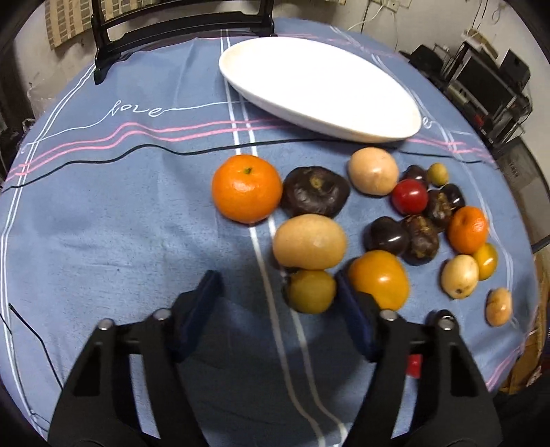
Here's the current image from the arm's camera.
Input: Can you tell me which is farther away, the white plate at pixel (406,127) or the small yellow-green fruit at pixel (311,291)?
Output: the white plate
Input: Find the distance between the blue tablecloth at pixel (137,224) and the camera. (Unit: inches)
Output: Roughly 4.9 in.
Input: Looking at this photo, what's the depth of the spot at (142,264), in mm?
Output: Looks like 114 mm.
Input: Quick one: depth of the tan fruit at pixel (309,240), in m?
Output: Approximately 0.109 m.
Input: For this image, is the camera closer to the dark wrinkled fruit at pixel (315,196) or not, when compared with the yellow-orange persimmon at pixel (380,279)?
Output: no
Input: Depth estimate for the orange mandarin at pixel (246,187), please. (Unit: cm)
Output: Depth: 11.8 cm.
